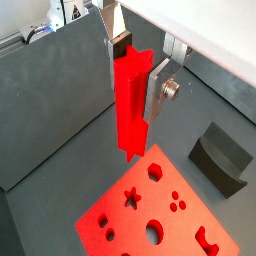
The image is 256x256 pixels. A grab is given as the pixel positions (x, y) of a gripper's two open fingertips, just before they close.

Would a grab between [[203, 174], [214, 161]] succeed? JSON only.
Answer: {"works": true}

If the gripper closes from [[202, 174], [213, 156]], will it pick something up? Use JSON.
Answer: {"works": true}

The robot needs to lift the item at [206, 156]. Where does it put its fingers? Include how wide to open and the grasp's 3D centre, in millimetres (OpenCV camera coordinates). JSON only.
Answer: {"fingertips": [[218, 190], [225, 166]], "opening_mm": 56, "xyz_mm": [232, 88, 373]}

